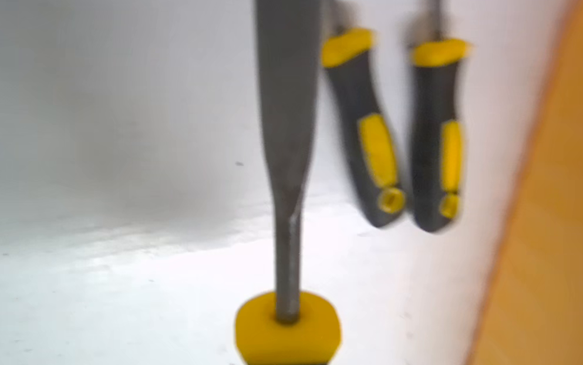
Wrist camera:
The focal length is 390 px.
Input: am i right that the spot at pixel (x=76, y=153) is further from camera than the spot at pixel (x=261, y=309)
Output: Yes.
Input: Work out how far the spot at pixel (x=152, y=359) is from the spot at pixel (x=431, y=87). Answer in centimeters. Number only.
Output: 13.1
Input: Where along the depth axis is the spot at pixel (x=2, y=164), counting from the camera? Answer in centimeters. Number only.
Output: 10.9
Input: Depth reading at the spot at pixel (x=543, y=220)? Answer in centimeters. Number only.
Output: 14.8
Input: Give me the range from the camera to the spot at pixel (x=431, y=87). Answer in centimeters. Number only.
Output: 12.9
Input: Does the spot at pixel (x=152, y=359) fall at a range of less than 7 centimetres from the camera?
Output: No.
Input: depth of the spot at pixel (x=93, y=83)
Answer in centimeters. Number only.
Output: 10.9
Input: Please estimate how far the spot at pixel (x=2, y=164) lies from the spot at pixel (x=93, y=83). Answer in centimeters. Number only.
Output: 3.2
